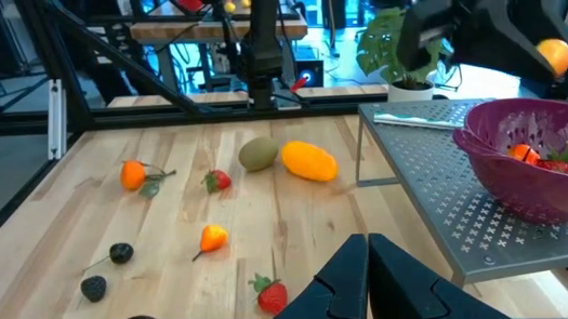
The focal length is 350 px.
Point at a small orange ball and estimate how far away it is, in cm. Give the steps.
Position in the image: (554, 49)
Opposite edges: (546, 39), (567, 67)
Apparent size = sqrt((567 - 546)^2 + (67 - 39)^2) = 35 px
Real size: about 2.8 cm
Depth = focal length * real size / apparent size = 350 * 2.8 / 35 = 28.0 cm
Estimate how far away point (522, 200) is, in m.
0.259
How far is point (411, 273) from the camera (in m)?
0.077
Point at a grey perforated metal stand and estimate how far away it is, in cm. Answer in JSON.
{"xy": [497, 247], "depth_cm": 27.4}
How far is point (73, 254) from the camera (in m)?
0.440
